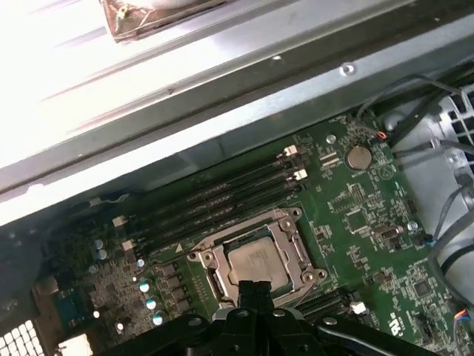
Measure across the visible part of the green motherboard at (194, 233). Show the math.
True span ≈ 30.7 cm
Edges: (62, 232), (424, 235)
Span in pixels = √((424 - 62)² + (235 - 232)²) = 362 px
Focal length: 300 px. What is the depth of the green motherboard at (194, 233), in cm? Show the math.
Distance from the camera = focal length × true span / span in pixels = 300 × 30.7 / 362 = 25.4 cm
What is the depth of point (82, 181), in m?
0.10
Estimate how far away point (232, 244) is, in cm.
24.3
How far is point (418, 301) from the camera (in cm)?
24.6
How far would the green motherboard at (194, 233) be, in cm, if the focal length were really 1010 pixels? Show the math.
Distance from the camera = focal length × true span / span in pixels = 1010 × 30.7 / 362 = 85.7 cm
